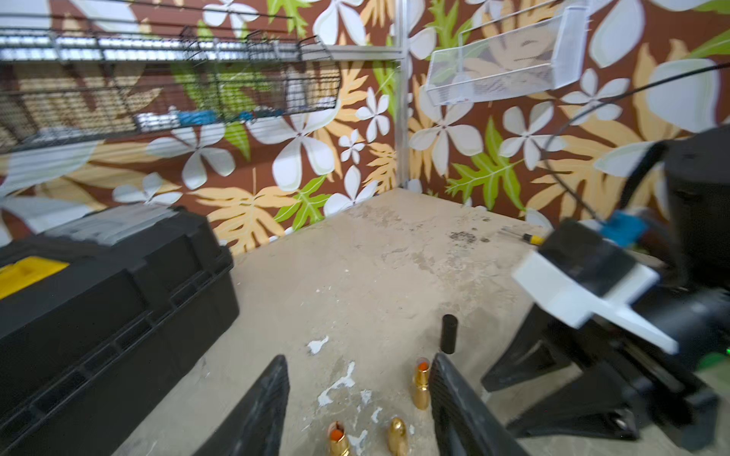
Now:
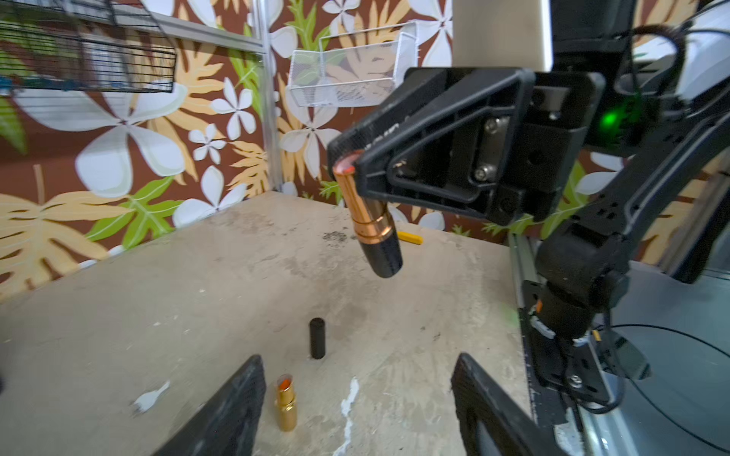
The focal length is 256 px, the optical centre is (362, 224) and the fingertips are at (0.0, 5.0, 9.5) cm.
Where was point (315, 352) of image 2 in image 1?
[445, 347]
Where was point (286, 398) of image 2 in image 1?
[422, 379]
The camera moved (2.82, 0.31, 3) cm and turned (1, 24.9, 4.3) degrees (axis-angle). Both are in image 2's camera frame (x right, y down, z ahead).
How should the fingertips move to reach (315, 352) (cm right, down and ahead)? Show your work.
Same point in image 1: (445, 347)
Lens distortion: small
Corrected for the turn = (445, 347) rotated by (-1, -24.9, -4.3) degrees = (340, 344)
Disparity in x = 340 − 315 = 25 px
Pixels from centre = 340 − 362 = -22 px
Depth = (focal length × move right − pixels from centre × move ahead) / disparity = (256 × 2.82 − (-22) × 3) / 25 = (721.92 − (-66)) / 25 = 787.92 / 25 = 31.5 cm
Right of the camera ≈ -5.8 cm
Down from the camera ≈ 14.8 cm
From the fingertips = (right, down, depth) − fingertips = (-5.8, 14.8, 31.5) − (0.0, 5.0, 9.5) = (-5.8, 9.8, 22.0) cm
Is that point where the fingertips would close? no
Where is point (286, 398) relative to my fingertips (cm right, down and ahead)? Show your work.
Same point in image 1: (422, 379)
Lens distortion: small
Corrected for the turn = (422, 379) rotated by (-1, -24.9, -4.3) degrees = (321, 382)
Disparity in x = 321 − 286 = 35 px
Pixels from centre = 321 − 362 = -41 px
Depth = (focal length × move right − pixels from centre × move ahead) / disparity = (256 × 2.82 − (-41) × 3) / 35 = (721.92 − (-123)) / 35 = 844.92 / 35 = 24.1 cm
Right of the camera ≈ -7.2 cm
Down from the camera ≈ 15.4 cm
From the fingertips = (right, down, depth) − fingertips = (-7.2, 15.4, 24.1) − (0.0, 5.0, 9.5) = (-7.2, 10.4, 14.6) cm
Is that point where the fingertips would close? no
